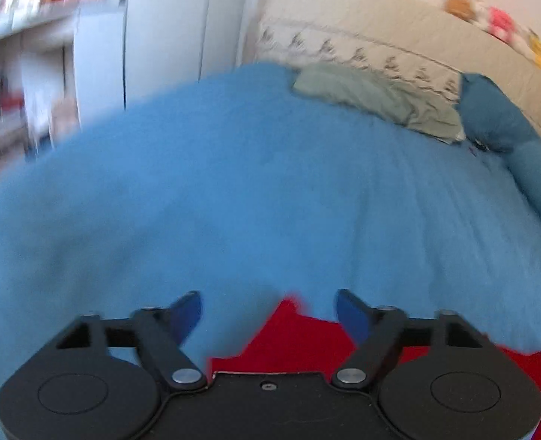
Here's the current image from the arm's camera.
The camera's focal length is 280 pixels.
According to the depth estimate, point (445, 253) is 35.8 centimeters from the camera.
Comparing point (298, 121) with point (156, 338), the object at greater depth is point (298, 121).
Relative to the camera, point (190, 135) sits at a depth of 49.4 centimeters.
